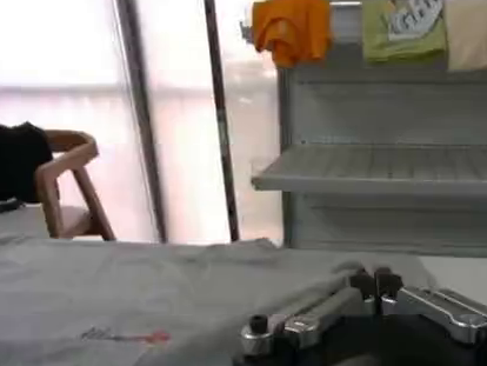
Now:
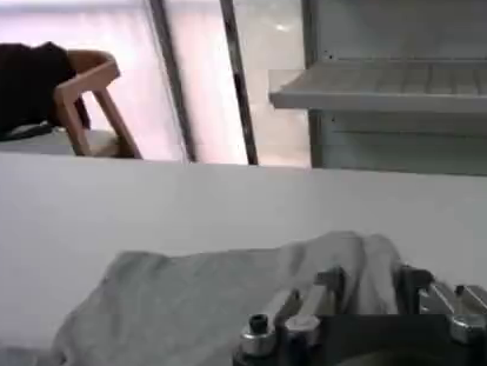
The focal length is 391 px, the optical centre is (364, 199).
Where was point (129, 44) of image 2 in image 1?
[109, 125]
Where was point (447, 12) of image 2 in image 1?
[404, 106]
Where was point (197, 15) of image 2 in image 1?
[176, 102]
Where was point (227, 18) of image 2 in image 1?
[219, 116]
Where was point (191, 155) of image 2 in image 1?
[161, 230]
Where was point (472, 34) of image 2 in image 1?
[426, 125]
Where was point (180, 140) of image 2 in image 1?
[151, 215]
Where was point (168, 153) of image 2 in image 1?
[138, 227]
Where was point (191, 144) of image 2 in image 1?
[162, 218]
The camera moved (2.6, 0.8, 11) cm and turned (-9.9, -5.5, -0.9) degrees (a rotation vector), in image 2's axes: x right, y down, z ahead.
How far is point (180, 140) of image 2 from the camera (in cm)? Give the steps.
In image 1: (151, 215)
Lens distortion: small
With the camera's turn undone = (151, 215) rotated by (9.9, 5.5, 0.9) degrees = (196, 145)
Parallax in x = 196 − 180 = 16 px
Pixels from centre = 196 − 364 = -168 px
Depth = (focal length × move right − pixels from centre × move ahead) / parallax = (391 × 2.6 − (-168) × 11) / 16 = (1016.6 − (-1848)) / 16 = 2864.6 / 16 = 179.0 cm
